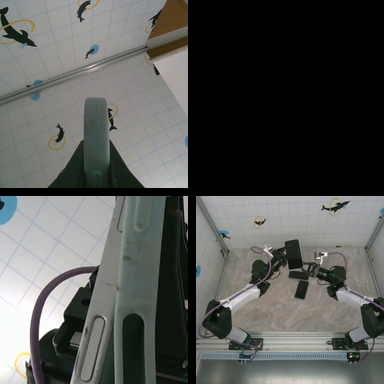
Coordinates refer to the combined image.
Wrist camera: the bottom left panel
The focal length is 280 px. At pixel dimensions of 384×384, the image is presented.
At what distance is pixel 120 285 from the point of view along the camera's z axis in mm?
73

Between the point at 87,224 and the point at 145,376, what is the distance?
70.6 centimetres

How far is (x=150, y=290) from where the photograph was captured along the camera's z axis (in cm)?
7.4

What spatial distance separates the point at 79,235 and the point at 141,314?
702mm

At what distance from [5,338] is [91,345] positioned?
2.505 ft

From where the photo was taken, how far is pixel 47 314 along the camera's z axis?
30.51 inches

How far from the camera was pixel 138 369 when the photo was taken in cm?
7.5

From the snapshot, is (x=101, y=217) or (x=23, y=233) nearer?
(x=101, y=217)

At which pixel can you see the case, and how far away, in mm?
(133, 310), 73 mm

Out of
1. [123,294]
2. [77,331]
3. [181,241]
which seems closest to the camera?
[123,294]

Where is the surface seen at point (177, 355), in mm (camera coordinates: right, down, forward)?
(40, 32, 130)

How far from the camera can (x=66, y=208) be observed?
2.524ft

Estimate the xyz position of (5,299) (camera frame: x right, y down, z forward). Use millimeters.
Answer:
(-235, 28, 807)

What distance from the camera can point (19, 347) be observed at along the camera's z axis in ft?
2.60

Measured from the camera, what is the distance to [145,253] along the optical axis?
0.07m

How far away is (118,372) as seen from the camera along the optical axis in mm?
76

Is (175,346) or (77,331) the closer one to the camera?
(175,346)

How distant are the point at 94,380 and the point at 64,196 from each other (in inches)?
29.23
